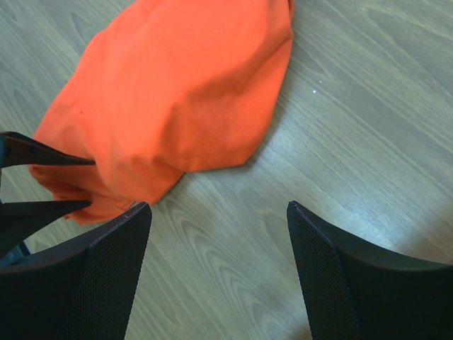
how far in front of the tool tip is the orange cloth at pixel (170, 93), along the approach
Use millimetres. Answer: 122
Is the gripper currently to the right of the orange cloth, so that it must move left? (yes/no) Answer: yes
